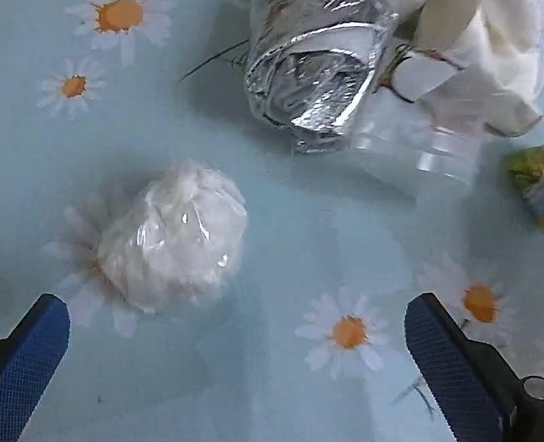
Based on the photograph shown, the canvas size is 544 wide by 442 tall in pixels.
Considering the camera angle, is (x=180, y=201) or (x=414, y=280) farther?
(x=414, y=280)

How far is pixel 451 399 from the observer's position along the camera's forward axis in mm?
88

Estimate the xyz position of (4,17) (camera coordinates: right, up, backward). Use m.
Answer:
(-0.156, 0.116, -0.190)

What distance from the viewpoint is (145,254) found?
13.6 centimetres

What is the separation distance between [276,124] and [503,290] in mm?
148

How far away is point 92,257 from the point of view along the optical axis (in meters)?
0.169

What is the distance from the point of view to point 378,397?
0.576 ft

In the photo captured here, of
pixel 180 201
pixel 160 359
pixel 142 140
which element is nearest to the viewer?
pixel 180 201

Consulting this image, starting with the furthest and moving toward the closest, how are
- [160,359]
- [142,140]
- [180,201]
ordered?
1. [142,140]
2. [160,359]
3. [180,201]

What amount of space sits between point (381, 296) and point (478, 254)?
0.063 meters

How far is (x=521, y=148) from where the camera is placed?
231 millimetres

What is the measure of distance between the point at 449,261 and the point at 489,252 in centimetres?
2.8

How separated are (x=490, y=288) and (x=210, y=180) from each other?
0.156m

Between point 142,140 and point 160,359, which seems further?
point 142,140

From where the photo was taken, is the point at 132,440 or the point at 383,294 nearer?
the point at 132,440

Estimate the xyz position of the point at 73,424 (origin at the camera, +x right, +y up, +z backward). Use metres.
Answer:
(-0.080, -0.087, -0.148)

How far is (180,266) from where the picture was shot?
138 mm

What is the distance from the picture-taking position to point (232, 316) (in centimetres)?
17.5

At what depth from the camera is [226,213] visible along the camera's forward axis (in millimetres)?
147

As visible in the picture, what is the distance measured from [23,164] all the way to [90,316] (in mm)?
78

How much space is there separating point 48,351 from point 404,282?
0.154 meters

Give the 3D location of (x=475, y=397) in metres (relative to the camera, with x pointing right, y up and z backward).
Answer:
(0.044, -0.038, -0.078)

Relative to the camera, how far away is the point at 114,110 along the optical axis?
0.620 feet
